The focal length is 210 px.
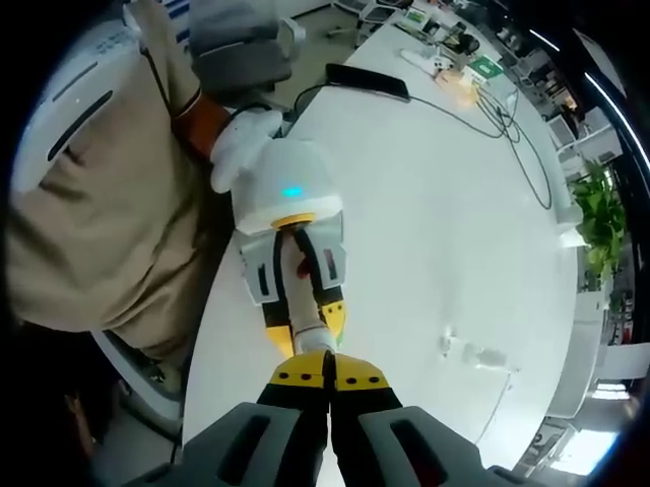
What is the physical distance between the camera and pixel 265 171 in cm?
10.4

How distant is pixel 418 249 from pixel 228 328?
0.250 m

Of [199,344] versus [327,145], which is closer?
[199,344]

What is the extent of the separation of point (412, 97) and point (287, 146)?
37.5 centimetres

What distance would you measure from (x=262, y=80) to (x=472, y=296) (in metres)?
1.034

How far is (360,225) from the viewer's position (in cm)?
25.4

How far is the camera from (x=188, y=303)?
216mm

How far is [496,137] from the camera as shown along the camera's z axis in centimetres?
40.3

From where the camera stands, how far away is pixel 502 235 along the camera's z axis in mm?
328

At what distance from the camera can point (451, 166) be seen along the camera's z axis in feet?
1.037

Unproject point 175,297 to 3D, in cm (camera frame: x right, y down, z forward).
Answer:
(-18.8, 5.6, 20.1)

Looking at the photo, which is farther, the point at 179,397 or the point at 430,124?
the point at 430,124

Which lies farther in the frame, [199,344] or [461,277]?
[461,277]

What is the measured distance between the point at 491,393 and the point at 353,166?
48.7 centimetres

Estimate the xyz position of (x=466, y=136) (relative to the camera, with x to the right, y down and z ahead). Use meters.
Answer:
(0.287, -0.247, 0.354)

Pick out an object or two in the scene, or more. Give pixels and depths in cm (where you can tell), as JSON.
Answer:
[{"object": "clear cover", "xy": [478, 354]}, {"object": "bottle", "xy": [300, 289], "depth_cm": 22.1}, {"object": "plant", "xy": [600, 218]}, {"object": "table", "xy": [427, 223], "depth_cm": 27.9}]

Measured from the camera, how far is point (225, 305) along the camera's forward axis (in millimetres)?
205

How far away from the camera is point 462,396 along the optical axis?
25.5 centimetres
